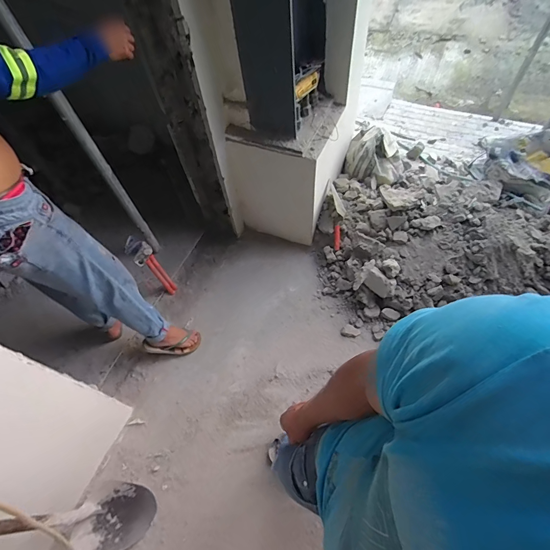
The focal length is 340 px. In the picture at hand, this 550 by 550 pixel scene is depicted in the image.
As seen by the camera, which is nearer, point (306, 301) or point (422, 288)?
point (422, 288)

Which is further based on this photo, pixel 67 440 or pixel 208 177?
pixel 208 177

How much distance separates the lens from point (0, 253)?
88.6 cm

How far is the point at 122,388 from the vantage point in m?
1.505

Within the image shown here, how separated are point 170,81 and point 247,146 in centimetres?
35.6

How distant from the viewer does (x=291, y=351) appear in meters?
1.551

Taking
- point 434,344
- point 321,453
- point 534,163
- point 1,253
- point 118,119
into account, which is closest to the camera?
point 434,344

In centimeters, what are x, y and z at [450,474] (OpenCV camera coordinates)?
(9.3, 10.5, 18.1)

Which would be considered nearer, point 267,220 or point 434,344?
point 434,344

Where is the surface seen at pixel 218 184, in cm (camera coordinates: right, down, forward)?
(-26.8, -42.7, 161.2)

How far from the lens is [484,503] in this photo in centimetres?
16.5

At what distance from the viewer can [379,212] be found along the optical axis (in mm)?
1573

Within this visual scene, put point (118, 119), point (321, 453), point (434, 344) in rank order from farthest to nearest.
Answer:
point (118, 119), point (321, 453), point (434, 344)

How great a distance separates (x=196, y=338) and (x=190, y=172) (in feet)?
2.511

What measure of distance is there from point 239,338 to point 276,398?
1.051ft

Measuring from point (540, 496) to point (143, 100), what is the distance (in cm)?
211.1

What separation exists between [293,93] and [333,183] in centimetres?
56.9

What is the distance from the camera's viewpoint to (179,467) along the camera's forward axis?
4.381 feet

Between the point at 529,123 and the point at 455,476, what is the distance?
8.655ft

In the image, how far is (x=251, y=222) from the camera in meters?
1.811

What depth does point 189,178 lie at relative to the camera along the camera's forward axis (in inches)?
63.79

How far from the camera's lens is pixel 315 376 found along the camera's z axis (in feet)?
4.835

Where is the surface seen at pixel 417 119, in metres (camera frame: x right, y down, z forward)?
(0.996, -1.085, 2.394)
